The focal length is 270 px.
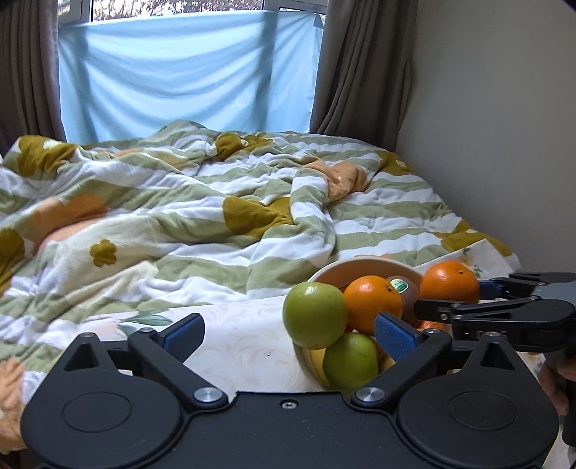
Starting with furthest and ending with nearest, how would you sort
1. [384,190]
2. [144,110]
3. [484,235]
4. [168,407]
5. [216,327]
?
[144,110], [384,190], [484,235], [216,327], [168,407]

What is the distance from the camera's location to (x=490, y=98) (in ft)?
2.27

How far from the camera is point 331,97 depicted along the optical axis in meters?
1.20

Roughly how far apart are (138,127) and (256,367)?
1303mm

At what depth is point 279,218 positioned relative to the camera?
625 mm

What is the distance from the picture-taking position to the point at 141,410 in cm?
4.7

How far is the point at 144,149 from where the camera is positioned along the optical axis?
0.79m

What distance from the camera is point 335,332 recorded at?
19.6 cm

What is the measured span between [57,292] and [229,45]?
116.8cm

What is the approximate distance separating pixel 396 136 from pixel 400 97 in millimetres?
210

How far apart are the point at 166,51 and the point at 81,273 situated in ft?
3.40

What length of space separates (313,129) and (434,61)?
2.287 ft

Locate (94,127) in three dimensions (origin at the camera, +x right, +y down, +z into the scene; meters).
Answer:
(-0.947, -0.546, 1.026)

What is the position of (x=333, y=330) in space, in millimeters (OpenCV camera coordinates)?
(34, 71, 195)

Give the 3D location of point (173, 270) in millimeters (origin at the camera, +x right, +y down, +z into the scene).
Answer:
(-231, 70, 520)

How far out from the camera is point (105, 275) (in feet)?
1.56

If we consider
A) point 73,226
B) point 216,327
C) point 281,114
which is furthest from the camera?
point 281,114

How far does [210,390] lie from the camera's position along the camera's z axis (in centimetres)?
6.1

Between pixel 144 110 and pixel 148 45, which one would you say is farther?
pixel 144 110

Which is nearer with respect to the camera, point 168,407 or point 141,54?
point 168,407

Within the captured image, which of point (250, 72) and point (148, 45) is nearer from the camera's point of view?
point (148, 45)

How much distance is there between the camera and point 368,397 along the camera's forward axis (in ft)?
0.19

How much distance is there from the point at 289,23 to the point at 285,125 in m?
0.55
